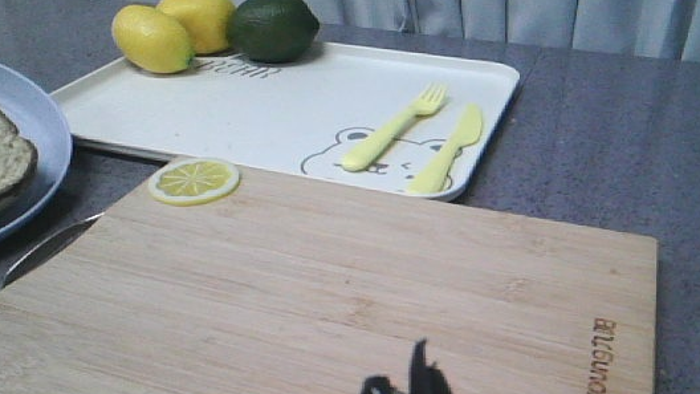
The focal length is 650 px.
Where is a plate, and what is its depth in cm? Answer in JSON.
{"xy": [289, 120], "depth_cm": 54.9}
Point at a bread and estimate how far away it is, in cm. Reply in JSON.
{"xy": [4, 154], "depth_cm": 41.5}
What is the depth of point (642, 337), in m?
0.313
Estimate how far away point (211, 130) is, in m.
0.532
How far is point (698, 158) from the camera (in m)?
0.493
